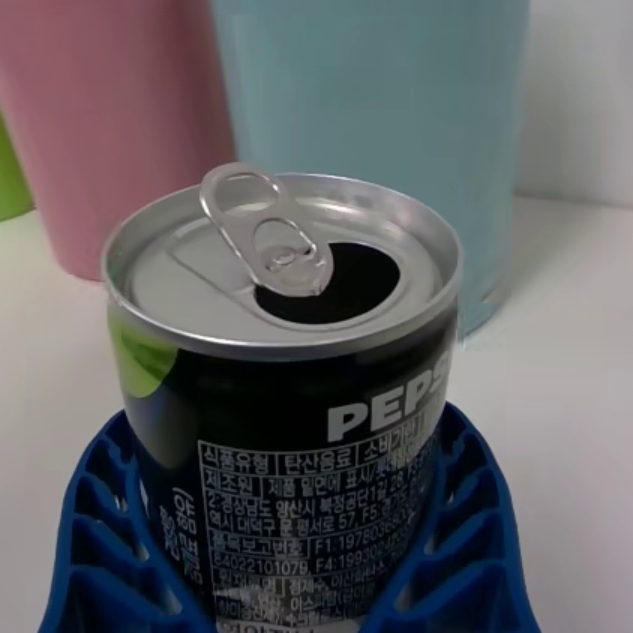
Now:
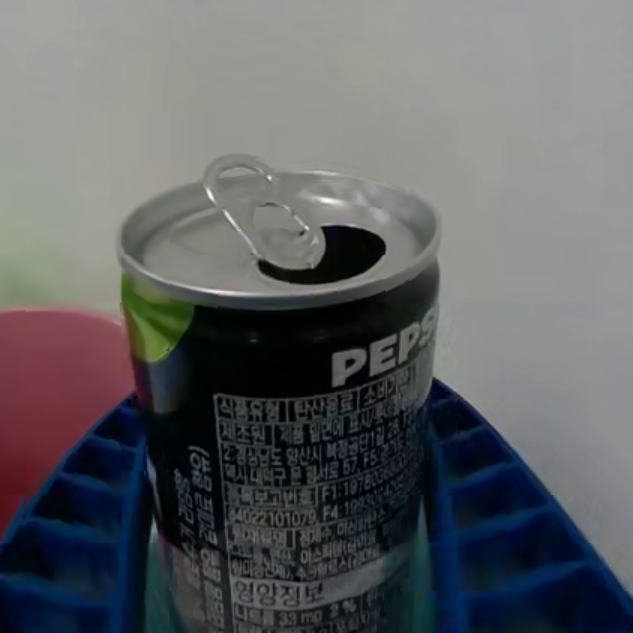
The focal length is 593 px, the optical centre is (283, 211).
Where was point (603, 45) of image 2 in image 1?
out of view
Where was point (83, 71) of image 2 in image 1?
out of view
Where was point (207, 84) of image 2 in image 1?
out of view
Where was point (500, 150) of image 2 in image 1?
out of view
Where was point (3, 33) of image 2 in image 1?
out of view
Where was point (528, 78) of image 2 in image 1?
out of view
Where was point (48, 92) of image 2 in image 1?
out of view
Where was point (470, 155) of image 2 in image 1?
out of view
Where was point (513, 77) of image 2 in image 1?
out of view
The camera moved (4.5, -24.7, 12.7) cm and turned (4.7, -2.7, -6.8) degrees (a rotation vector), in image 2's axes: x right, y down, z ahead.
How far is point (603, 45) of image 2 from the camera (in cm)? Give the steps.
Same point in image 1: out of view, so can't triangulate
Depth by eye ≈ 21.8 cm
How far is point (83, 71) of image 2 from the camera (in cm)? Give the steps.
Same point in image 1: out of view, so can't triangulate
Depth by eye ≈ 33.2 cm
